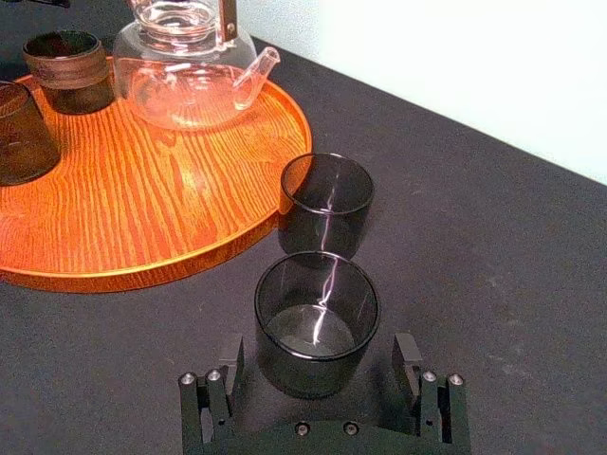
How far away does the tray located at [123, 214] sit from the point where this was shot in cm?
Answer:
Approx. 29.4 cm.
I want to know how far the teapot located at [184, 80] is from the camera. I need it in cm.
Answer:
Approx. 33.4 cm.
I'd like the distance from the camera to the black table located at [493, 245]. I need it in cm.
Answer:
Approx. 30.2 cm.
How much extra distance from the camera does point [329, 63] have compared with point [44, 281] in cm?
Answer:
Approx. 27.8 cm.
